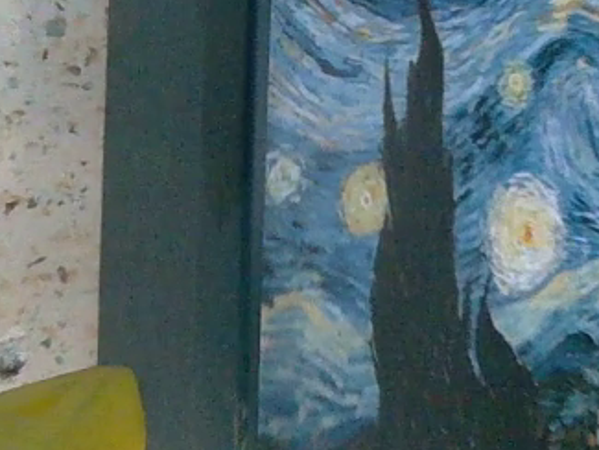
Find the depth of the surface at x=434, y=273.
Answer: 125 mm
What's the depth to the surface at x=297, y=347?
Answer: 112 mm
Need depth of the surface at x=273, y=45 from the camera.
Answer: 104 mm
Work out how far the surface at x=393, y=179 is from the camera's viewpoint.
Answer: 118 mm
is the surface at x=96, y=373 more distant from the lens than the surface at x=437, y=152
Answer: no
The surface at x=292, y=135 — depth?
Answer: 107 mm
Measure how far the surface at x=273, y=45 and the surface at x=297, y=347 are from each other.
Answer: 45 mm
The surface at x=393, y=179 from the surface at x=434, y=273, distance?
Answer: 19 mm
